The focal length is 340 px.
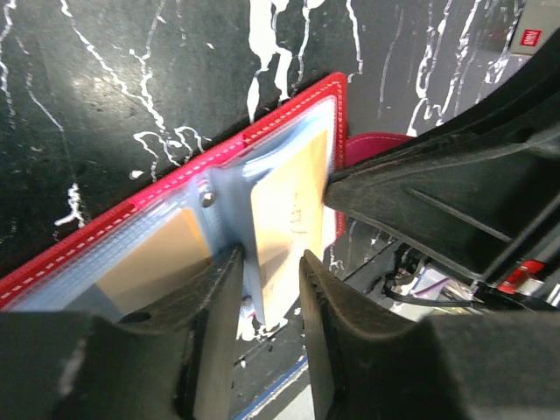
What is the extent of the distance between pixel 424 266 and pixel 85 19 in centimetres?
40.9

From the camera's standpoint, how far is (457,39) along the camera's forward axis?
0.221 m

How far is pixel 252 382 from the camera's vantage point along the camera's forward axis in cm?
24.1

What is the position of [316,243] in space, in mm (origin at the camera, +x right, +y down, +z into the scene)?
(22, 16, 182)

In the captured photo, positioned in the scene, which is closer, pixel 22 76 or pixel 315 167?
pixel 22 76

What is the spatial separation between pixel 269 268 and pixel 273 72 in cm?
8.0

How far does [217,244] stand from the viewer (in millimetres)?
132

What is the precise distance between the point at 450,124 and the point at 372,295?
0.775 ft

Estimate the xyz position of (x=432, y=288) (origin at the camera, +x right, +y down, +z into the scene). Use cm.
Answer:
(23.5, 11.2, 50.5)

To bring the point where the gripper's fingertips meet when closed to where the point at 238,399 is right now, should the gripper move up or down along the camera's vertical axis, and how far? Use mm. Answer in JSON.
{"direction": "down", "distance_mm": 111}

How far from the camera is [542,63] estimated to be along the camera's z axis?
0.138m

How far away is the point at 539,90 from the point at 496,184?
0.039 m

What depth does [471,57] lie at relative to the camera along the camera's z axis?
0.250 metres

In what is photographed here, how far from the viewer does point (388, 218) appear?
160 mm

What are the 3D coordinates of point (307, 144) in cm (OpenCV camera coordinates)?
(1.4, -2.7, 13.8)

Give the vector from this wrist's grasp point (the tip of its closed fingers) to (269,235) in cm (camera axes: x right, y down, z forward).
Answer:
(0.0, -0.9, -0.7)

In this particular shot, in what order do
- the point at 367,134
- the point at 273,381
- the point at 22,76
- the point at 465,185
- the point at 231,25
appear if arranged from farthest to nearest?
the point at 273,381, the point at 367,134, the point at 465,185, the point at 231,25, the point at 22,76

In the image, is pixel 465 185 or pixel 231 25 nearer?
pixel 231 25

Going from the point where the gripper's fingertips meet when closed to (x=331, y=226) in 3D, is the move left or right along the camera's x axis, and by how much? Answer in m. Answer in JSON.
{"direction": "right", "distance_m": 0.034}

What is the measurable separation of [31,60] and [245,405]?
0.250m

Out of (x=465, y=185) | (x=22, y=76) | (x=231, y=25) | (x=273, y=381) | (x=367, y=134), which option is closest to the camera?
(x=22, y=76)

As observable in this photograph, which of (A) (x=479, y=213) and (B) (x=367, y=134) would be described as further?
(B) (x=367, y=134)

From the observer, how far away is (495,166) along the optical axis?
13.6cm

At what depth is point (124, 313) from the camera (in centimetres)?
10.8

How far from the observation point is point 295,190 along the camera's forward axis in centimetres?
14.5

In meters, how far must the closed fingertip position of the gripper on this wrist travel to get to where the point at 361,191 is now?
0.051

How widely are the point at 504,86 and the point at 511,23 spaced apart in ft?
0.624
